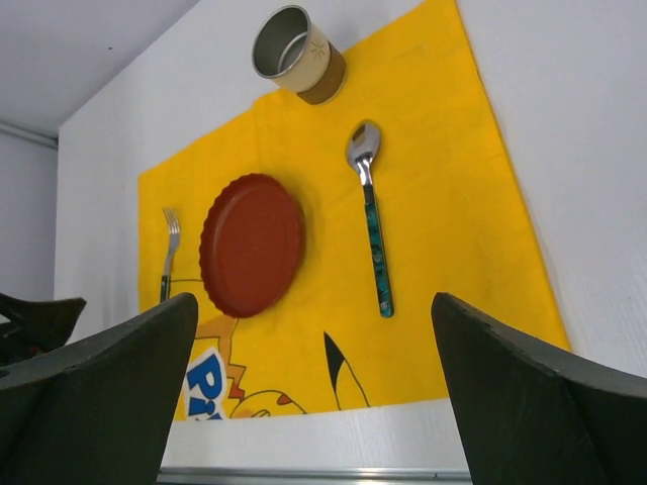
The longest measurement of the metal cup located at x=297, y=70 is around 10.5cm.
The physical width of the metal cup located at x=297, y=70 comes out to 6.8cm.
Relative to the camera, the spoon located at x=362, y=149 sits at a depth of 41.6cm.
